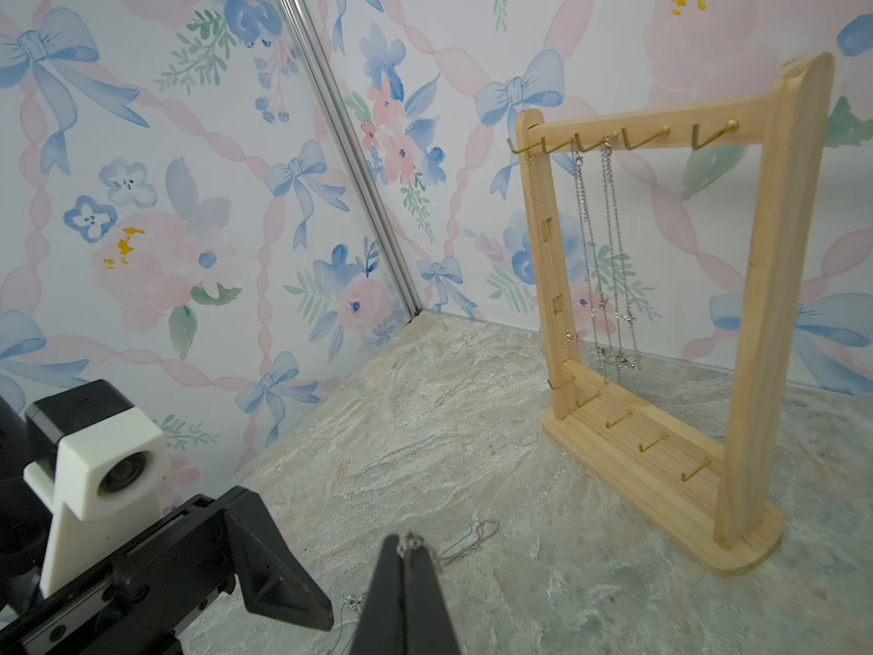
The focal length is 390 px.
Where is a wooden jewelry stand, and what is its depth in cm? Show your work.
Position in the image: (720, 520)
Edge pixels: (537, 288), (795, 316)
Span in the image = sqrt((795 - 537)^2 + (316 - 288)^2) = 260 px
True span: about 22.5 cm
Depth = focal length * true span / span in the image = 390 * 22.5 / 260 = 33.8 cm
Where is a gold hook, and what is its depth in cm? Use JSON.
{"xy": [732, 123], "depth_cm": 21.9}
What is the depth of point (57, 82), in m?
0.551
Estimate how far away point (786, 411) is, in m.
0.443
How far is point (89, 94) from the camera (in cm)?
57.6
